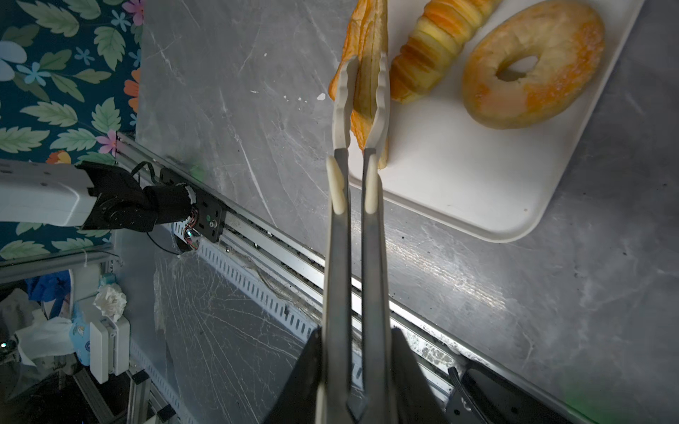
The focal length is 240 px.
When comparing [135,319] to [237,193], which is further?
[135,319]

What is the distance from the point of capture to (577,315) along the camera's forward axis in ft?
0.70

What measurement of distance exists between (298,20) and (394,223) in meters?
0.28

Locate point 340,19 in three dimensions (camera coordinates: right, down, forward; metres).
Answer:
(-0.018, -0.214, 0.292)

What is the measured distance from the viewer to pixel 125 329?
609 millimetres

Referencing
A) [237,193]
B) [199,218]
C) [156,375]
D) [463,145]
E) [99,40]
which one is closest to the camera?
[463,145]

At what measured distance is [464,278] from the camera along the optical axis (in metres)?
0.25

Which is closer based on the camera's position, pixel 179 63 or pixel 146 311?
pixel 179 63

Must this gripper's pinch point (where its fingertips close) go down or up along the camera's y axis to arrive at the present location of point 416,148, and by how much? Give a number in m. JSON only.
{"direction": "up", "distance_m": 0.109}

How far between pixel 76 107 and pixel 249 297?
1.808ft

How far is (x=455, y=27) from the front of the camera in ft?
0.69

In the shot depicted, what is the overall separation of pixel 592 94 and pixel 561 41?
0.06 meters

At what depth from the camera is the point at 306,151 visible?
33.1 cm

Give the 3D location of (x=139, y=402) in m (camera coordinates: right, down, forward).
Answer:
(-0.548, 0.468, 0.601)

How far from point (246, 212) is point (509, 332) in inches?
15.16

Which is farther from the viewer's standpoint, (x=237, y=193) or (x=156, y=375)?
(x=156, y=375)

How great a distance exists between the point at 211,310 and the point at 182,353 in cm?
16.1

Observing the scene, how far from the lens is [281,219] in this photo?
1.189 ft

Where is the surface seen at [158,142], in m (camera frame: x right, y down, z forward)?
(-0.415, -0.124, 0.500)

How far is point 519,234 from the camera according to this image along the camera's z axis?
0.22 metres

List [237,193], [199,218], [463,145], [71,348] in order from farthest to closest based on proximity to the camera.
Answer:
[71,348], [199,218], [237,193], [463,145]

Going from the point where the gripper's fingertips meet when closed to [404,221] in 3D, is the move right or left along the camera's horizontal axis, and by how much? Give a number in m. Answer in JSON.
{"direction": "right", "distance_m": 0.058}

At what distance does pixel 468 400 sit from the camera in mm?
237

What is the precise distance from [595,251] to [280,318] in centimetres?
38.7

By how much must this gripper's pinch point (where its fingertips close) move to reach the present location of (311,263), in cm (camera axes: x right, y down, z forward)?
(-6.2, 2.9, 25.1)

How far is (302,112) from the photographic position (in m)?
0.33

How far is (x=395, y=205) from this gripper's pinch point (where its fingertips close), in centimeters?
19.8
